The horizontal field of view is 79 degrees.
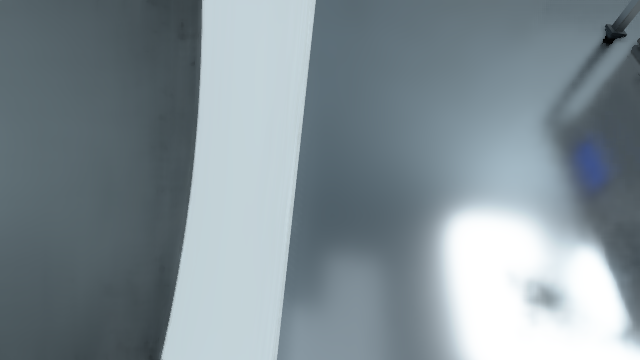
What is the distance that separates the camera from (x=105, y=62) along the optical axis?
4.95 inches

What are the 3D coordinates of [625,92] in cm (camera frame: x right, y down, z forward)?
(182.6, -52.3, 234.3)

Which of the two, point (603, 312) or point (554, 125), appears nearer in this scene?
point (603, 312)

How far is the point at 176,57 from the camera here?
0.629ft

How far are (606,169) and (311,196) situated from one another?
148.4 cm

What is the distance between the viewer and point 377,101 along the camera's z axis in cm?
205.1

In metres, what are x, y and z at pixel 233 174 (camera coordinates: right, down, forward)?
(-0.007, 0.000, 0.031)

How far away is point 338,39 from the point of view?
2.346 meters

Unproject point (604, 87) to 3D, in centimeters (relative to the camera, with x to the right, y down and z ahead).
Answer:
(170.6, -55.5, 235.0)

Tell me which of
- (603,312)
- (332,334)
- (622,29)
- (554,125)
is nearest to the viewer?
(332,334)

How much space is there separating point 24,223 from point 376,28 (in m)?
2.590

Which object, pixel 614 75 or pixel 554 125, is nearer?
pixel 554 125

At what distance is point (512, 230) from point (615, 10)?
96.22 inches

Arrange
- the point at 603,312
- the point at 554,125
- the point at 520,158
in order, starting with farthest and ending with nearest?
the point at 554,125, the point at 520,158, the point at 603,312

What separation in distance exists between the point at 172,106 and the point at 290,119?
7.7cm

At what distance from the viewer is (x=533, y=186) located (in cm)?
181.6

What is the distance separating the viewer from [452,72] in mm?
2274

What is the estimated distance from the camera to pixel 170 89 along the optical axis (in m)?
0.188

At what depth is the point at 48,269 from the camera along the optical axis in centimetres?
10.7

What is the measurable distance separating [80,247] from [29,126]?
0.045 metres

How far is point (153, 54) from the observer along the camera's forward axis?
6.43 inches

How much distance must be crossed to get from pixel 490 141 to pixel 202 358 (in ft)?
6.992

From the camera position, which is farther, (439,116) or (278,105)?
(439,116)
